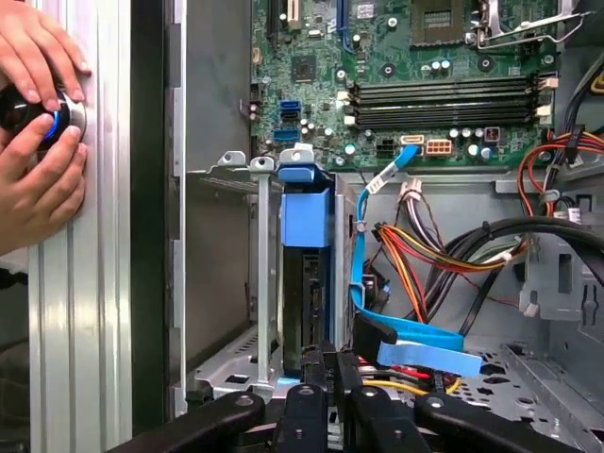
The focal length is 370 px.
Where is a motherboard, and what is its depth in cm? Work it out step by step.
Pixel: (357, 79)
Edges: (252, 85), (556, 85)
Apparent span = 556 - 252 = 304 px
Physical span ≈ 23.9 cm
Depth = focal length × physical span / apparent span = 370 × 23.9 / 304 = 29.1 cm
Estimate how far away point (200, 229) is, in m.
0.256
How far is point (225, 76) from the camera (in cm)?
29.2
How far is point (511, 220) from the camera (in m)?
0.246
